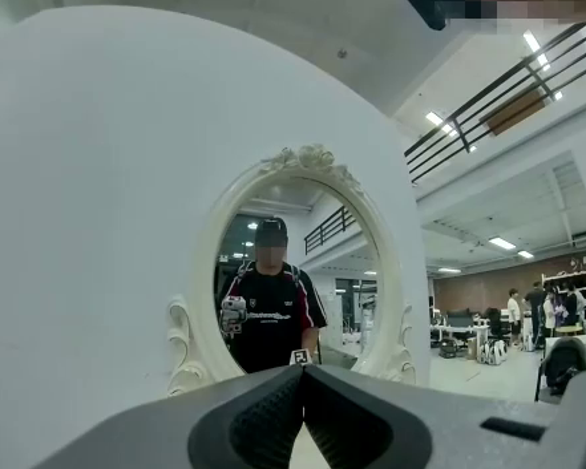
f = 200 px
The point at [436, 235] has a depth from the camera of 3194 mm.
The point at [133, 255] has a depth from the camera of 340 mm.
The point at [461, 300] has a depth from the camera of 4387 mm.
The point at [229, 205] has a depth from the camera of 439 mm.
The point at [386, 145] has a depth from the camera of 783 mm.
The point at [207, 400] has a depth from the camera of 60 mm.
